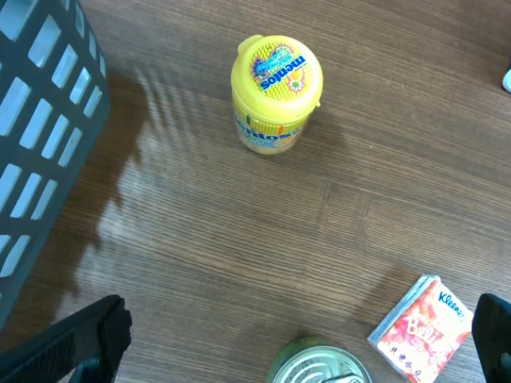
The lateral and vertical move bringing the gripper in line with the red packet is 3.5 inches right and 5.4 inches down.
The range from the camera to the can at 276,75 is 8.1 inches.
To line the gripper up with the can at 276,75 in its own frame, it must move 1.8 inches up.
